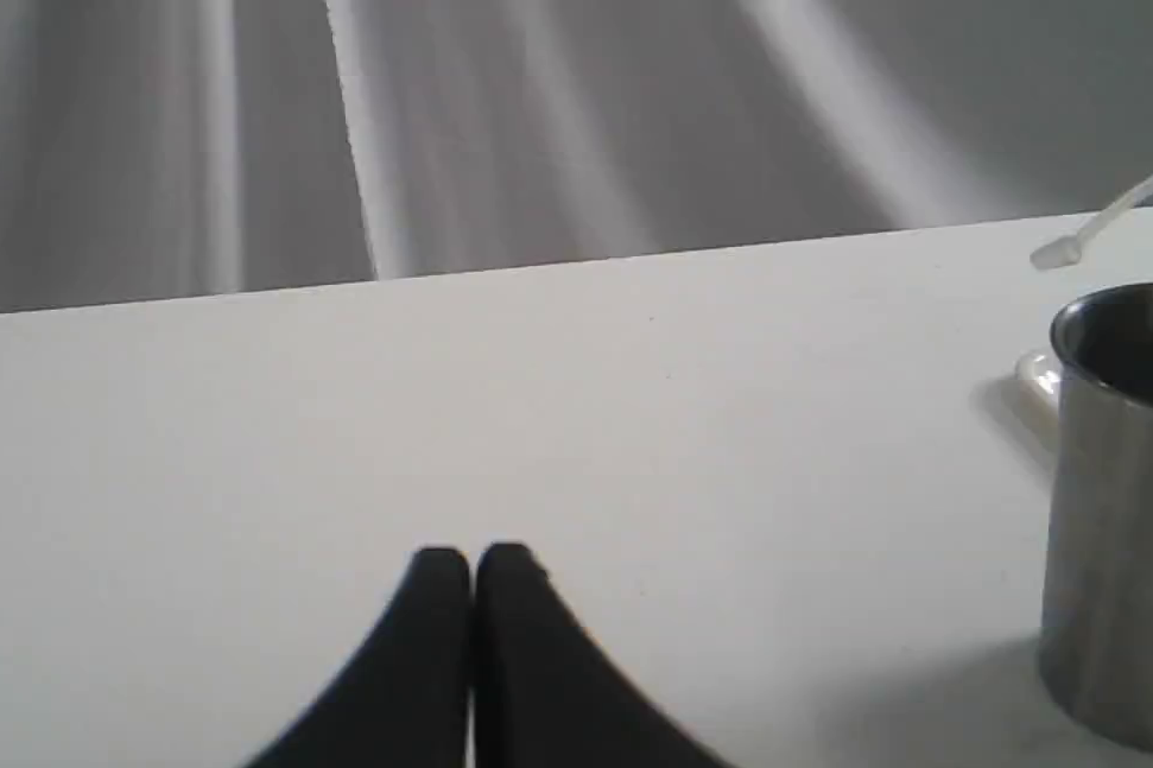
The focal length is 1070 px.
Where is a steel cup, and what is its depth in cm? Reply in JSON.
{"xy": [1129, 521], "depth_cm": 29.1}
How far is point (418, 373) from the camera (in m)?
0.580
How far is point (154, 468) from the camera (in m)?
0.517
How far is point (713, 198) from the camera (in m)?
0.992
